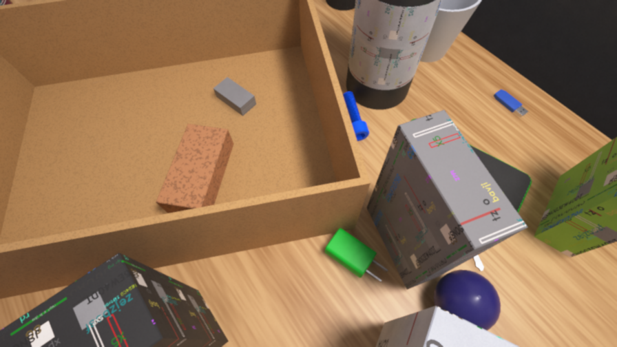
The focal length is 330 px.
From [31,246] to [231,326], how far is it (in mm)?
183

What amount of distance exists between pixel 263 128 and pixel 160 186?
0.476ft

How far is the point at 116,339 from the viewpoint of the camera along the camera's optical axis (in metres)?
0.18

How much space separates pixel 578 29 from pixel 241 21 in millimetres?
493

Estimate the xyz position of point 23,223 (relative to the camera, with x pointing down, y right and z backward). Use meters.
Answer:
(0.057, -0.327, -0.384)

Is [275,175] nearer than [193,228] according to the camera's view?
No

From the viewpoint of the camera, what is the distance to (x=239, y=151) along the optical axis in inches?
16.66

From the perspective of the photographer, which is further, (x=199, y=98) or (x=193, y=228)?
(x=199, y=98)

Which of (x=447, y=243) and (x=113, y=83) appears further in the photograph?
(x=113, y=83)

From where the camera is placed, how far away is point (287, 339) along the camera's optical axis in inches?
12.91

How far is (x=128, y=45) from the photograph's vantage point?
1.472 feet

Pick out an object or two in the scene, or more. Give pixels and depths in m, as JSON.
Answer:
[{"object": "box", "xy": [196, 169], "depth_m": 0.374}, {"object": "ball", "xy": [469, 297], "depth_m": 0.291}, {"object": "block", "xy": [235, 96], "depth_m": 0.442}, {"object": "charger", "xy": [352, 253], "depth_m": 0.345}]

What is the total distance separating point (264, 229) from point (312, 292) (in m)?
0.09

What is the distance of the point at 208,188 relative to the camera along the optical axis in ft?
1.20

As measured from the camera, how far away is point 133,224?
0.26 m

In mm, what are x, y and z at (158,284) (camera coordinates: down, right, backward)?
(79, -107, -238)

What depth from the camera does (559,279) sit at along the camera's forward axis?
0.35 meters

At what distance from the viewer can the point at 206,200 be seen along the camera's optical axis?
0.36m
